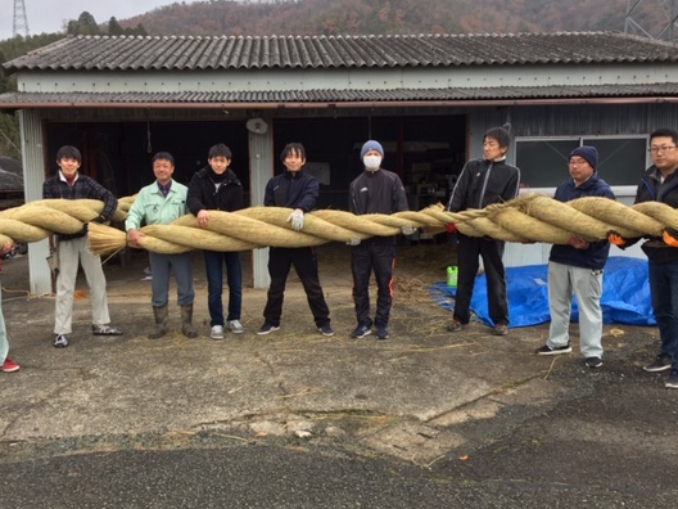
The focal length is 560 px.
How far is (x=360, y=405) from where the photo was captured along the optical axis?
3302mm

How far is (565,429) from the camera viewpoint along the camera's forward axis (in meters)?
3.04

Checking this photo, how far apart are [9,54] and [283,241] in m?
39.1

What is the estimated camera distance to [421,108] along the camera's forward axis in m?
7.42

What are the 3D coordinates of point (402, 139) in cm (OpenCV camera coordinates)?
(136, -248, 1206)

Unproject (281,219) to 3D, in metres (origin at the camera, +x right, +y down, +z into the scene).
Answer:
(-0.43, -0.27, 4.16)

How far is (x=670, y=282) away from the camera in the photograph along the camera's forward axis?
3.71m

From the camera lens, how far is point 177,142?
12.4 meters

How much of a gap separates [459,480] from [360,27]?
124 ft

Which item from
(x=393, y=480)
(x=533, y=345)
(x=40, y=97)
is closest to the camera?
(x=393, y=480)

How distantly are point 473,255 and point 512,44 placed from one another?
6225mm

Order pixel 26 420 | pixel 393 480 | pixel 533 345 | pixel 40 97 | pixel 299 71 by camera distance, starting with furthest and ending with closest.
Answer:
1. pixel 299 71
2. pixel 40 97
3. pixel 533 345
4. pixel 26 420
5. pixel 393 480

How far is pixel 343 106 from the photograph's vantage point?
6.51 m

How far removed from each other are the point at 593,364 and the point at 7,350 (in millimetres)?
4143

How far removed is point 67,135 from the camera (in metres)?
8.04

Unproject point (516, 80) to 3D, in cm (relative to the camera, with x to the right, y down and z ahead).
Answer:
(245, -241, 780)

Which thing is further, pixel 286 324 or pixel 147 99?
pixel 147 99

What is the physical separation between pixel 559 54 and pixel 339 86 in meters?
3.28

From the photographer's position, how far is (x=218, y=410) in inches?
127

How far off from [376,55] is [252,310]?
15.1 feet

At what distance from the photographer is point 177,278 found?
15.0 ft

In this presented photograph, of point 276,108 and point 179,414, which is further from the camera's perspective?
point 276,108

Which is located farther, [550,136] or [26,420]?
[550,136]
